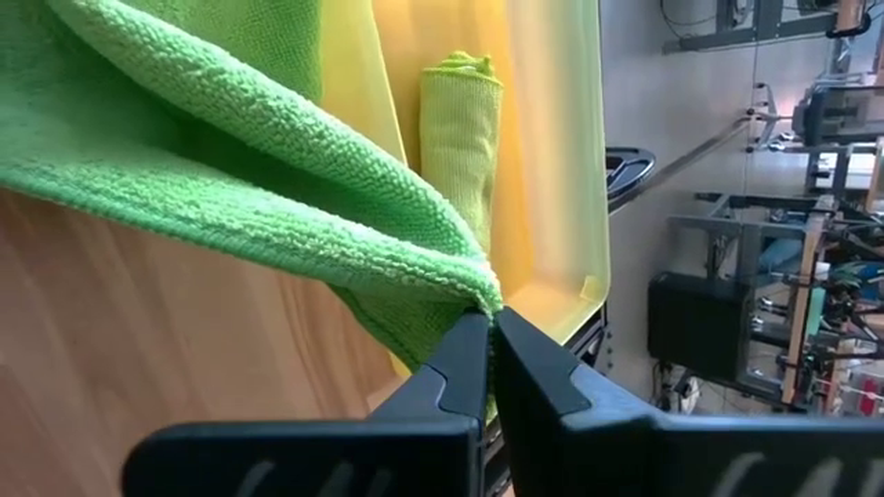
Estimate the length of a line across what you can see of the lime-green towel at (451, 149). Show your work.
Real size ≈ 4.4 cm
Edges: (420, 147), (496, 153)
Size in pixels = √((496 - 420)² + (153 - 147)²) = 76 px
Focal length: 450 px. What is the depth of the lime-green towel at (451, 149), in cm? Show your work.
Depth = focal length · real size / size in pixels = 450 · 4.4 / 76 = 26.1 cm
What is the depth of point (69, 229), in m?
0.169
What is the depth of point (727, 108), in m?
3.525
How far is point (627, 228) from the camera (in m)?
2.648
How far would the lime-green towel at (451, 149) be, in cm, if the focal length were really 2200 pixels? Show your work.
Depth = focal length · real size / size in pixels = 2200 · 4.4 / 76 = 127.4 cm
